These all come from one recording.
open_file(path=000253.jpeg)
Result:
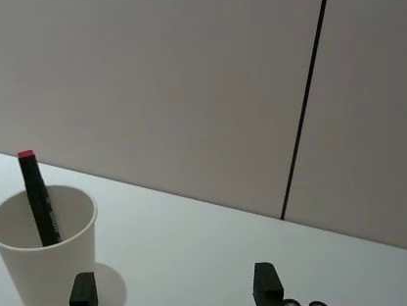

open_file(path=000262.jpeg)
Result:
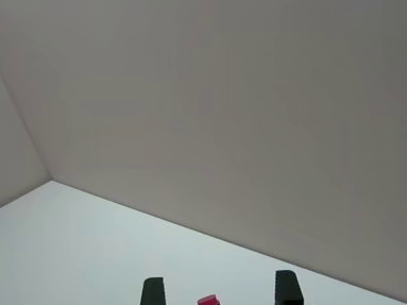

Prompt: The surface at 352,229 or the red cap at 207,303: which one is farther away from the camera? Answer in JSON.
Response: {"result": "surface at 352,229"}

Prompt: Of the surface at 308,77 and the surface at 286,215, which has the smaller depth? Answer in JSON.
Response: {"result": "surface at 308,77"}

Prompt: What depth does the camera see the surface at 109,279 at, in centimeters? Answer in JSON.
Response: {"result_cm": 54.2}

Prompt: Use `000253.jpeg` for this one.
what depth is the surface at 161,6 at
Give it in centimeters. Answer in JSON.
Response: {"result_cm": 42.1}

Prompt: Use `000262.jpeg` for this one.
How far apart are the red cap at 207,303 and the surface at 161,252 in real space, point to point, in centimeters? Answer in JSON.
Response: {"result_cm": 33.0}

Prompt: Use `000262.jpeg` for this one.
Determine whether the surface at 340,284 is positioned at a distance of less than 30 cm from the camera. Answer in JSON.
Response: {"result": false}

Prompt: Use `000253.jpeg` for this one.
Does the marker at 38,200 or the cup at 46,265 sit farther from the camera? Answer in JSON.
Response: {"result": "marker"}

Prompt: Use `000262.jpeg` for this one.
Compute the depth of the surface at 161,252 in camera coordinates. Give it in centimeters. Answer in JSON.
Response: {"result_cm": 57.0}

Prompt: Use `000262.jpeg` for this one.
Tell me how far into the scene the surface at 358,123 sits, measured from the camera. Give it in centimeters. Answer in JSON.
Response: {"result_cm": 34.1}

